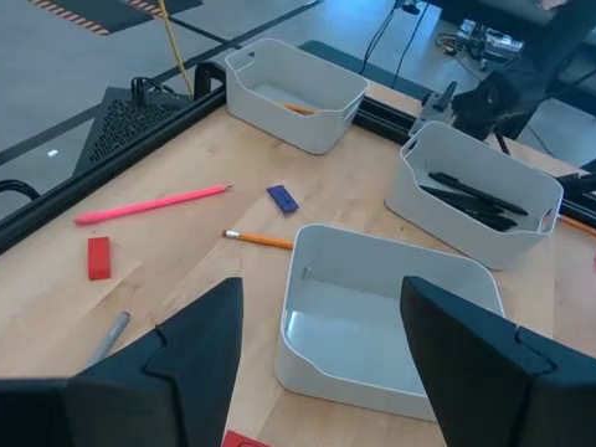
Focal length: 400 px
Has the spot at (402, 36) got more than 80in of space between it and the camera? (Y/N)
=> Y
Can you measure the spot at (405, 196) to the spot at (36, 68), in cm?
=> 238.5
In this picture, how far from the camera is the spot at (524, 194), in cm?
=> 54.8
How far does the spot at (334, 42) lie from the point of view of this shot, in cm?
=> 317.6
